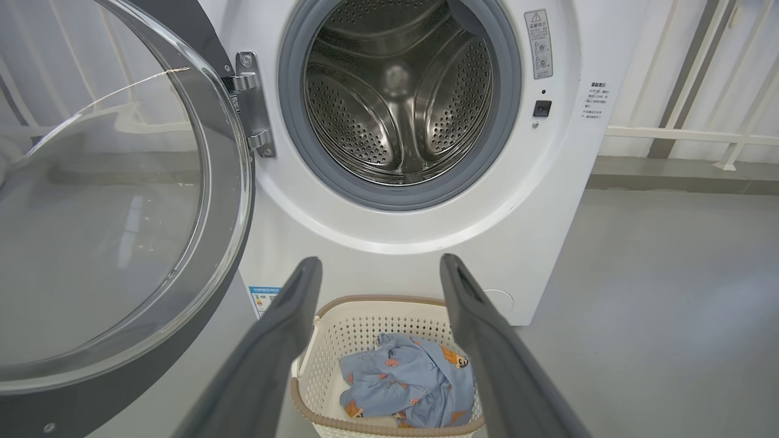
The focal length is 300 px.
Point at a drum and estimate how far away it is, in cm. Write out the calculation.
Location: (398, 103)
Edges: (306, 92), (491, 92)
Apparent size = 491 − 306 = 185 px
True size ≈ 25.1 cm
Distance = focal length × true size / apparent size = 300 × 25.1 / 185 = 40.7 cm
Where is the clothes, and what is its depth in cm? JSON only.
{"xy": [408, 380], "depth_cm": 43.4}
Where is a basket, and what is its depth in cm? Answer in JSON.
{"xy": [341, 335], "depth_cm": 55.0}
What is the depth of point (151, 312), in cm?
24.7
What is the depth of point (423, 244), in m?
0.521
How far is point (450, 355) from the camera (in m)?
0.472
